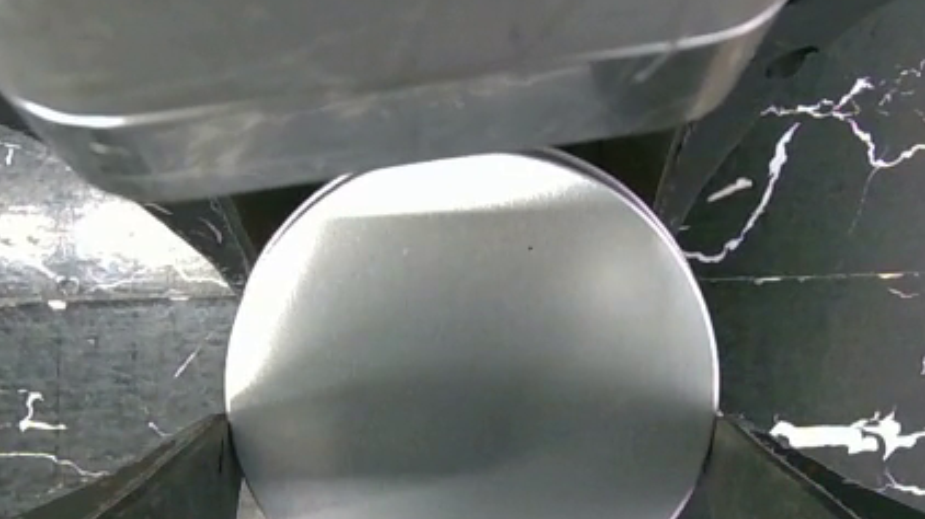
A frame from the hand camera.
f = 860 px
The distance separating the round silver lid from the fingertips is 15 mm.
